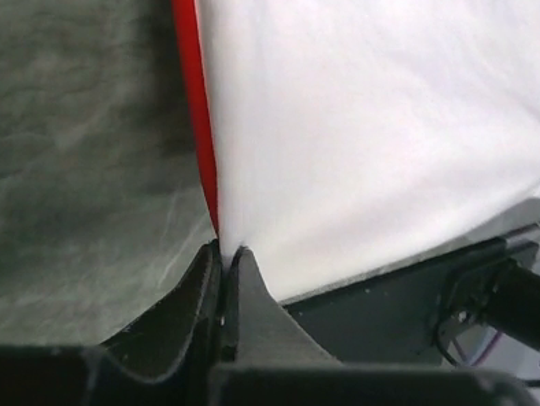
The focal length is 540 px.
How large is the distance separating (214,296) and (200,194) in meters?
0.113

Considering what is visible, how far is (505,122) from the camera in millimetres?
286

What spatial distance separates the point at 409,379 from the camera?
3.3 cm

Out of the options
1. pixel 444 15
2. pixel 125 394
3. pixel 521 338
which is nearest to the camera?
pixel 125 394

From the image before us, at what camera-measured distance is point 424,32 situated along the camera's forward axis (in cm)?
24.5

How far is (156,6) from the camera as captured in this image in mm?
171

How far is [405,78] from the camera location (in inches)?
9.52

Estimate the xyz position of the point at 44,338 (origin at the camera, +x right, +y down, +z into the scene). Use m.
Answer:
(-0.080, 0.048, 0.188)

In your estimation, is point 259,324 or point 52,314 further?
point 52,314

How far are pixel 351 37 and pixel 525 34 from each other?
0.442 ft

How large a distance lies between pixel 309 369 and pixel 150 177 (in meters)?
0.169

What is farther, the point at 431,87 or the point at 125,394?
the point at 431,87

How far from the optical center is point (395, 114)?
0.794ft

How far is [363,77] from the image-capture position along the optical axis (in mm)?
225

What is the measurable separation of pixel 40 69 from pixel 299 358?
0.391 feet

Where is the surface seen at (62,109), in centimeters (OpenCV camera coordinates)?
(-6.4, -2.9, 16.2)

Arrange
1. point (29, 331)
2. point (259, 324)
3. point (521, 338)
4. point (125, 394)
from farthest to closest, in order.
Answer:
point (521, 338)
point (29, 331)
point (259, 324)
point (125, 394)

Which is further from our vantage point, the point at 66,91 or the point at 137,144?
the point at 137,144

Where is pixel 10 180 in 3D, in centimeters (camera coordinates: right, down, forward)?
(-7.8, -0.7, 15.8)

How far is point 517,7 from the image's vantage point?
0.289 metres

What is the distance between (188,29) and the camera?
0.155 m

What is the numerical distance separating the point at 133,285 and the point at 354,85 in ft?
0.395
